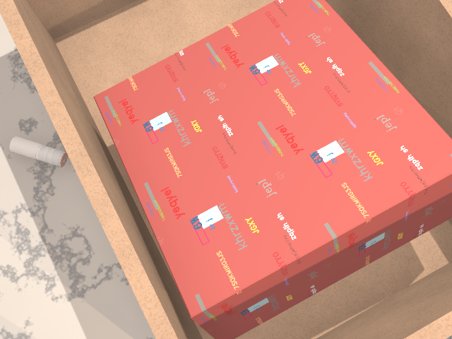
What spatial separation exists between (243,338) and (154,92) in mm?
217

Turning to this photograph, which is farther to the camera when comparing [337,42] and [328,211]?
[337,42]

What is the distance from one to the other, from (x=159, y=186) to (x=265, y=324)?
169mm

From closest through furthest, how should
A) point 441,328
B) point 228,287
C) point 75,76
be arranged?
point 441,328, point 228,287, point 75,76

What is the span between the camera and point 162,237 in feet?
1.11

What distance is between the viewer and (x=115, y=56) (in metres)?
0.51

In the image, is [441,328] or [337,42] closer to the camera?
[441,328]

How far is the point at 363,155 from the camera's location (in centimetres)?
33.7

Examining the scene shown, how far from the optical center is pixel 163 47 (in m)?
0.51

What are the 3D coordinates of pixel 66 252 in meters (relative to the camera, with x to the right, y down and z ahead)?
(-0.141, 0.073, 0.466)

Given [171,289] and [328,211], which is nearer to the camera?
[328,211]

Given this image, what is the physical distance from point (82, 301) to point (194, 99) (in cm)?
20.6

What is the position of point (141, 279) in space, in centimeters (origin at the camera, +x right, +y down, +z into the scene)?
(-4.7, 6.1, 29.4)

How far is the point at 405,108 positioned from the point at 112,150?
0.26 m

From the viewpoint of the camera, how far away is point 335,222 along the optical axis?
31.9 centimetres

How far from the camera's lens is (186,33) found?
1.686ft

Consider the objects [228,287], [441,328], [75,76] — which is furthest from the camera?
[75,76]

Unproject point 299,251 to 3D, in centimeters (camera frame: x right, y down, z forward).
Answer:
(4.4, 4.9, 31.6)

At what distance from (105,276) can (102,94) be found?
0.526ft

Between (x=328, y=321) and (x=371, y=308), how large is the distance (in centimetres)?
3.8

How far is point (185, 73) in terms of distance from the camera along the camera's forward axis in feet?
1.32

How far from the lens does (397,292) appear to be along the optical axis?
45.4 centimetres

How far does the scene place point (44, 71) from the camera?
1.063 feet
